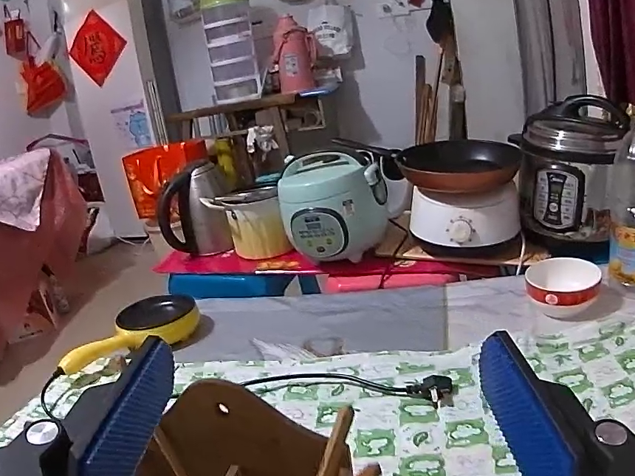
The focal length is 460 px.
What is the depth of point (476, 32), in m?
1.974
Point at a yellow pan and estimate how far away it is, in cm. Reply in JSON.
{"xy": [172, 318], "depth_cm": 71.6}
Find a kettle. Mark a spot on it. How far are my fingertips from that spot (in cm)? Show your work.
Where the fingertips would meet: pixel (330, 343), depth ≈ 12.9 cm
Kettle: pixel (201, 181), depth ≈ 106.0 cm
Ahead = object depth − fingertip depth = 106.0 − 12.9 = 93.1 cm
Right of the fingertips ≈ -30.3 cm
Down from the fingertips ≈ -12.5 cm
Straight-line distance = √(ahead² + right² + down²) = √(93.1² + (-30.3)² + (-12.5)²) = 98.7 cm
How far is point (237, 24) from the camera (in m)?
2.006
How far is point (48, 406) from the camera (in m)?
0.523
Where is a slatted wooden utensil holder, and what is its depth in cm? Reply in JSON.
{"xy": [246, 461], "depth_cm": 24.9}
